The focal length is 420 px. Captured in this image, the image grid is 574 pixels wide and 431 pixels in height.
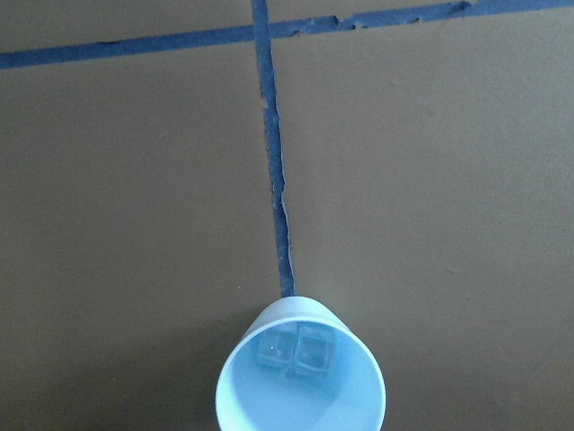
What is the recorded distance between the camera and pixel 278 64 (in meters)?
0.26

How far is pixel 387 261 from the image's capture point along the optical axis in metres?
0.27

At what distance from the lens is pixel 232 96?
263 mm

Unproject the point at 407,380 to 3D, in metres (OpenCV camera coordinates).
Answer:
(0.079, 0.107, 0.272)

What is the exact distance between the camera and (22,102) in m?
0.26

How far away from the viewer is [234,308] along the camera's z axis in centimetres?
27.0

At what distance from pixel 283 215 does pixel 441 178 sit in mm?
104

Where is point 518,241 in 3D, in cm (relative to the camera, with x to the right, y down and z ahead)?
(14.9, 1.7, 26.8)

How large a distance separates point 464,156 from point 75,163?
0.814 ft

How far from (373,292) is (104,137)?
0.20 m

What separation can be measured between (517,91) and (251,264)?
20.2 cm

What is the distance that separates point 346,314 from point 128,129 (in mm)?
183

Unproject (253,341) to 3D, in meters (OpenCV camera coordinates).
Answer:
(-0.021, 0.079, 0.262)

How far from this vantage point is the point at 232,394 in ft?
0.69

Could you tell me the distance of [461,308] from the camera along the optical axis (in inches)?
10.63

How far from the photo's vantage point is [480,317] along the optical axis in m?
0.27

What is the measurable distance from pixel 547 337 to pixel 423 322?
0.270 feet

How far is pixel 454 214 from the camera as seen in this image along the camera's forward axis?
10.52 inches
